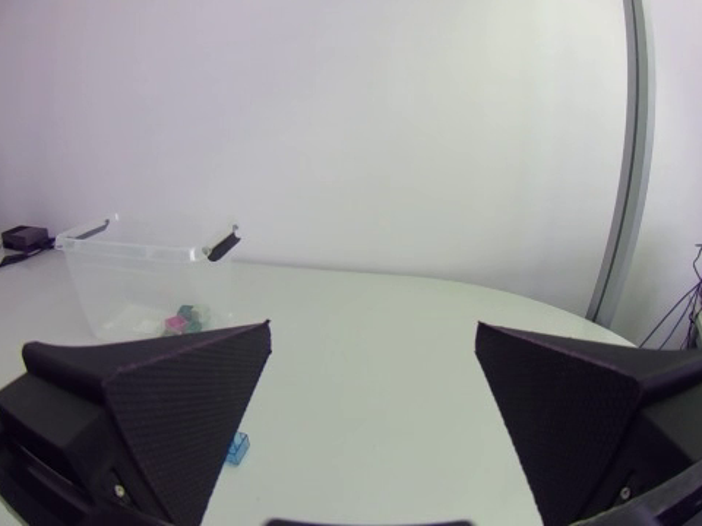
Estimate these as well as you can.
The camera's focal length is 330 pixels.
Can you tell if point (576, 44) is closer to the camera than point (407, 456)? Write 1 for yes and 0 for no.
0
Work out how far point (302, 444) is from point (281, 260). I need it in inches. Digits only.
22.3
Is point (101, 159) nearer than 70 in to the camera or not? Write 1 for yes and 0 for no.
1
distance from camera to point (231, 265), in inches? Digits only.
31.6
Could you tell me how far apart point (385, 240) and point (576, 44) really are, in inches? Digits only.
29.7
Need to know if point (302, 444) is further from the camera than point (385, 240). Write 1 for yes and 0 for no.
0
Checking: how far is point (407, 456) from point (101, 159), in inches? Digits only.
41.9
